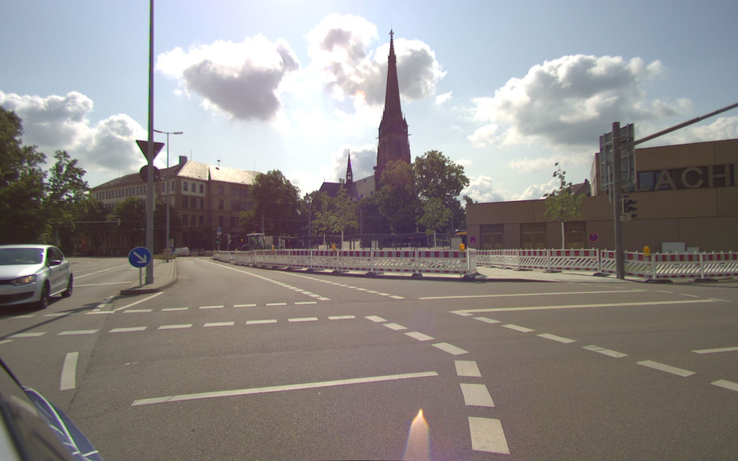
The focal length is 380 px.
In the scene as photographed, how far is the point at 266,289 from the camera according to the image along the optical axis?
1167 cm

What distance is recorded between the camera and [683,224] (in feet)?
80.5

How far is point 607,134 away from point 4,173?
69.5 meters

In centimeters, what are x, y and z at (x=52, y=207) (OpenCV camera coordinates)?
(-4390, -300, 5415)

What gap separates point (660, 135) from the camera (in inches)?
543

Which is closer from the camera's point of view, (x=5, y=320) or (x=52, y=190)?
(x=5, y=320)

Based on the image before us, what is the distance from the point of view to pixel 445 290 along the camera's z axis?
37.2 feet

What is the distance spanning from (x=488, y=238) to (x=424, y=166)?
4980cm

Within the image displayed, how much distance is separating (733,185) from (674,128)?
15.8 metres

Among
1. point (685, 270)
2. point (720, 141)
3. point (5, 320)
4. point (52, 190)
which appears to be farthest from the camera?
point (52, 190)

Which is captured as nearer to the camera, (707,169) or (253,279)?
(253,279)

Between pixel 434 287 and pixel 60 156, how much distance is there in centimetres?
6303

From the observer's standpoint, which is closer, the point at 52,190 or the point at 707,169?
the point at 707,169

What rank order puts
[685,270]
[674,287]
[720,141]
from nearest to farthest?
[674,287], [685,270], [720,141]

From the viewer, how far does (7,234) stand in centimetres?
4638

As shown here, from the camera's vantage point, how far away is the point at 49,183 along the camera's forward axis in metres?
53.0

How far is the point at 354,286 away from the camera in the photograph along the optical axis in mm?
12776

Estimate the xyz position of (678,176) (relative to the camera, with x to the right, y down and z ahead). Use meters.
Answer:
(20.42, -3.33, 24.87)

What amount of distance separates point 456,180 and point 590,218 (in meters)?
49.2

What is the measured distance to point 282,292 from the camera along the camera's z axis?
10983mm

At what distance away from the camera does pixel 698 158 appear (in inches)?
956

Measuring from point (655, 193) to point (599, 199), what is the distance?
10.4 ft

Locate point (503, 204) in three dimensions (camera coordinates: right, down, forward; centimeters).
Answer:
(1092, -187, 2980)
